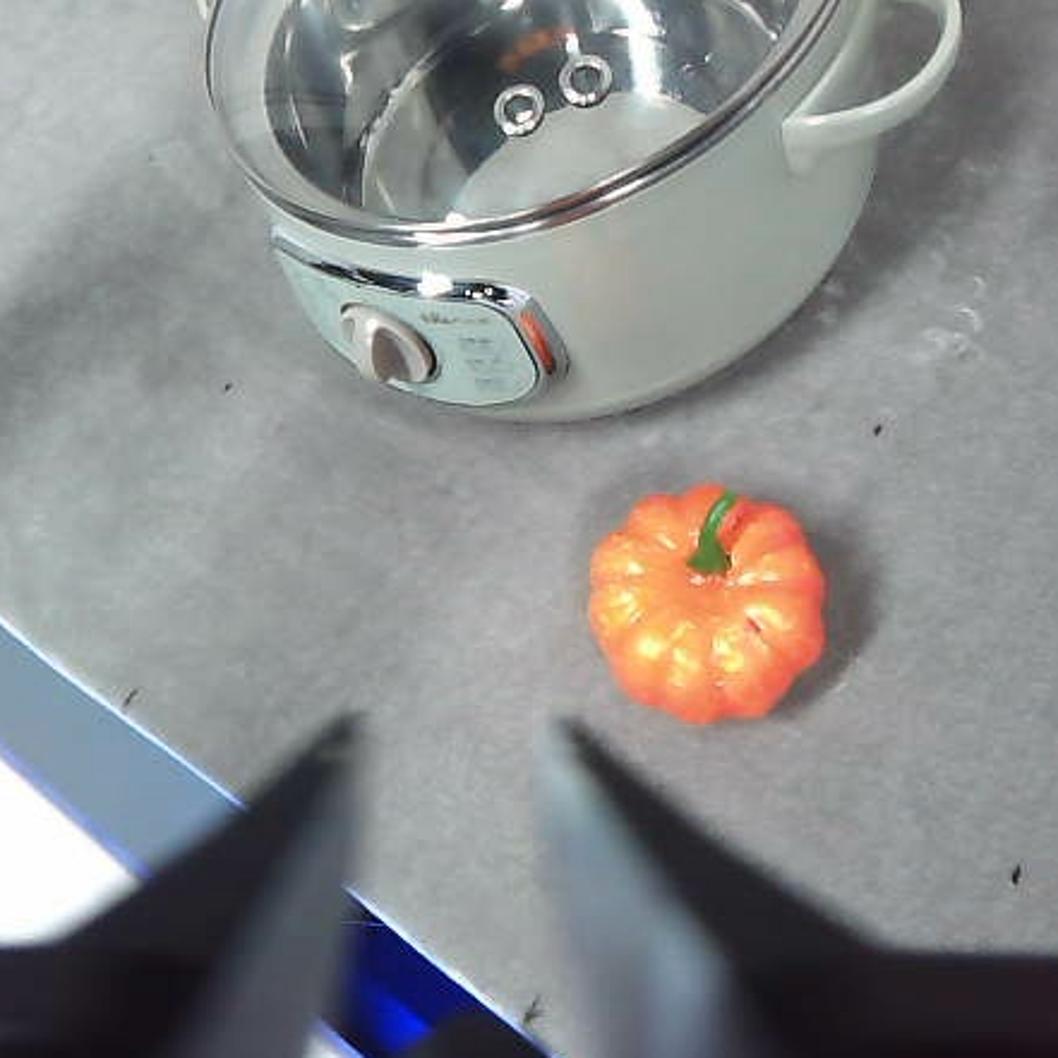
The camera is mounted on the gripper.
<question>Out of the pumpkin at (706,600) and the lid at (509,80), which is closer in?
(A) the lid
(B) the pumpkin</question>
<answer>B</answer>
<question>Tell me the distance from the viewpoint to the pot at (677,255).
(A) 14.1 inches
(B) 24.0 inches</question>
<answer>A</answer>
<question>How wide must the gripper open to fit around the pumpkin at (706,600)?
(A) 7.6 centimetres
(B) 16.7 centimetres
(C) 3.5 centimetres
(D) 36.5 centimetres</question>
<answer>A</answer>
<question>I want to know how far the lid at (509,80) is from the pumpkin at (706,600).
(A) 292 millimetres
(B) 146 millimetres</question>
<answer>A</answer>
